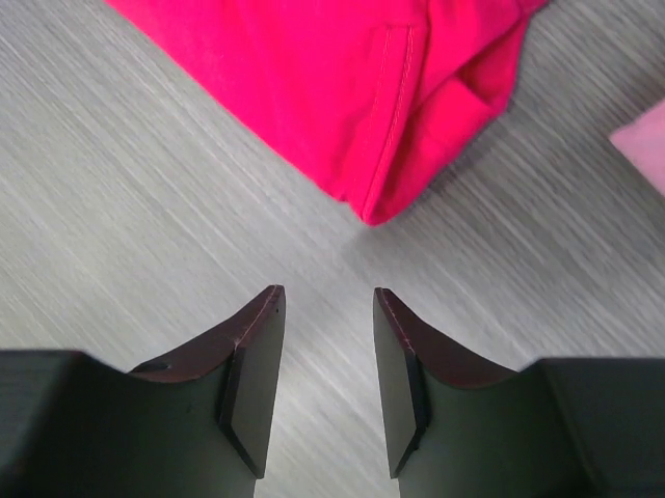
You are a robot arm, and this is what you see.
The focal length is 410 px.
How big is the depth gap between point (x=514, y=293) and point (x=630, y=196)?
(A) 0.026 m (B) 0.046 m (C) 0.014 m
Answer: (A) 0.026 m
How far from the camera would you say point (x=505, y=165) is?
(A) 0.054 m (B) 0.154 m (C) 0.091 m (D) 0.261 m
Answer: (B) 0.154 m
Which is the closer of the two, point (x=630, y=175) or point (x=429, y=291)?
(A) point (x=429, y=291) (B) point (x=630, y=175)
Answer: (B) point (x=630, y=175)
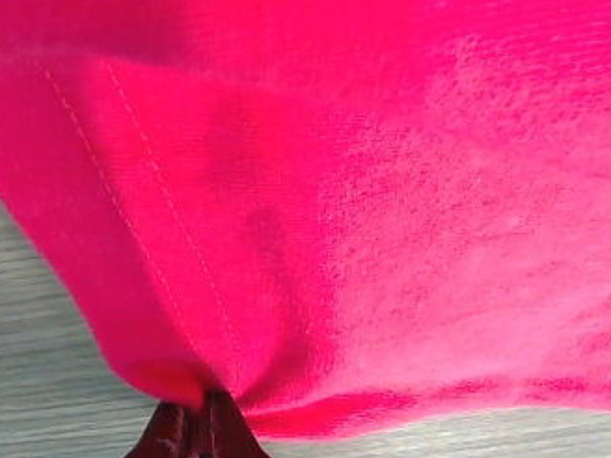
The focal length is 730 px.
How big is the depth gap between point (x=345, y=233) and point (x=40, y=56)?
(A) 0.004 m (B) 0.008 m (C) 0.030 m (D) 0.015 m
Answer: (C) 0.030 m
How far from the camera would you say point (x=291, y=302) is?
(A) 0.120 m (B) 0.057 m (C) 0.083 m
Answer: (A) 0.120 m
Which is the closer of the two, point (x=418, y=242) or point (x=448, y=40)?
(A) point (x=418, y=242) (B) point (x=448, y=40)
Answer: (B) point (x=448, y=40)
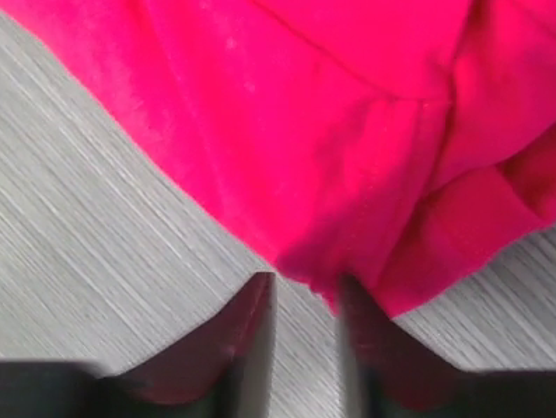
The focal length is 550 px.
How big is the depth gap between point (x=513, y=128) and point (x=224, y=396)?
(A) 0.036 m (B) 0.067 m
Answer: (A) 0.036 m
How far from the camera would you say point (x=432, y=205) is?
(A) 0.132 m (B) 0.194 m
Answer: (A) 0.132 m
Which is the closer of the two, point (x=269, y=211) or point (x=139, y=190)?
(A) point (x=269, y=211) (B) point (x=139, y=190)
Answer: (A) point (x=269, y=211)
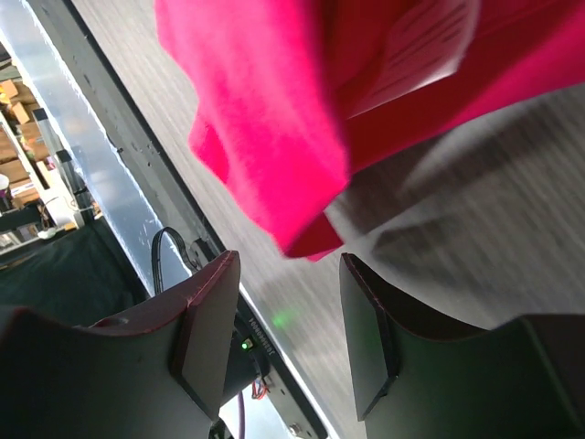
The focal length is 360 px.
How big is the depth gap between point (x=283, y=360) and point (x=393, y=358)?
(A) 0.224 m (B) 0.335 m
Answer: (A) 0.224 m
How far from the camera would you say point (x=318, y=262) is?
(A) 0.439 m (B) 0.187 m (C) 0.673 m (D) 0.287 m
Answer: (B) 0.187 m
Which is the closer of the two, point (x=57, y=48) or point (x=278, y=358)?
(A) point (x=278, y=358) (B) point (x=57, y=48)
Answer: (A) point (x=278, y=358)
